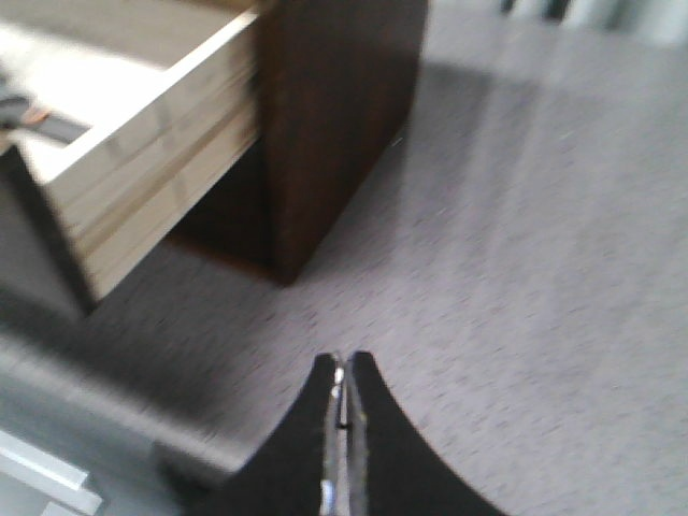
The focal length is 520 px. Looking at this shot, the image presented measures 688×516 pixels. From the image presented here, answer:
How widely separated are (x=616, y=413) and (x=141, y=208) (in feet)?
0.899

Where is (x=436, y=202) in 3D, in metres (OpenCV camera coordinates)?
(0.072, -0.035, 0.425)

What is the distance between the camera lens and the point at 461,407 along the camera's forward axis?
301 mm

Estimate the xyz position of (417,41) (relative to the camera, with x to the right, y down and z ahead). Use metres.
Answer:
(0.060, -0.177, 0.457)

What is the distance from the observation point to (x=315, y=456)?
75 millimetres

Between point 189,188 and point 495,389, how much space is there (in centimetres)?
20.5

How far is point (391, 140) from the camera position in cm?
48.4

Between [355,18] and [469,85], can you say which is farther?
[469,85]

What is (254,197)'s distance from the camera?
12.21 inches

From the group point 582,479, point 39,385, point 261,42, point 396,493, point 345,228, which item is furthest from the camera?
point 345,228

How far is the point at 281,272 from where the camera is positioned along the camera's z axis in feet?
1.150

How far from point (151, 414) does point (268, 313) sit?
90 mm

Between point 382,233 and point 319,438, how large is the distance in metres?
0.321

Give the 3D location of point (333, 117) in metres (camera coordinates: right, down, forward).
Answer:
(-0.009, -0.081, 0.330)

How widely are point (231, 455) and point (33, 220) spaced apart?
169 millimetres

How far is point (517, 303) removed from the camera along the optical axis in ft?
1.162

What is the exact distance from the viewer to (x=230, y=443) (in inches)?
11.19

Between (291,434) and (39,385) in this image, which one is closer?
(291,434)

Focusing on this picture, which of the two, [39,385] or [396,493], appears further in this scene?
[39,385]

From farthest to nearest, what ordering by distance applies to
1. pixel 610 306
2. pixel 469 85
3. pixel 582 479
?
pixel 469 85, pixel 610 306, pixel 582 479

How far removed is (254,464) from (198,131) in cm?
18.6

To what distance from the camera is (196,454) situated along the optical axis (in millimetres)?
283

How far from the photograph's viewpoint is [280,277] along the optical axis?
0.355 m
